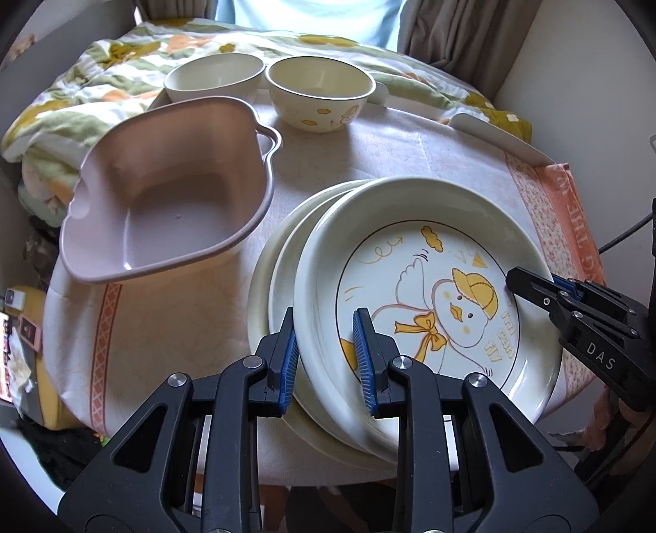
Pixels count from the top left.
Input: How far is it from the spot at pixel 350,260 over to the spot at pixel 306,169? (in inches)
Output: 4.9 inches
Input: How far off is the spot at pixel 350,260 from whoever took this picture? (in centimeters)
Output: 14.4 centimeters
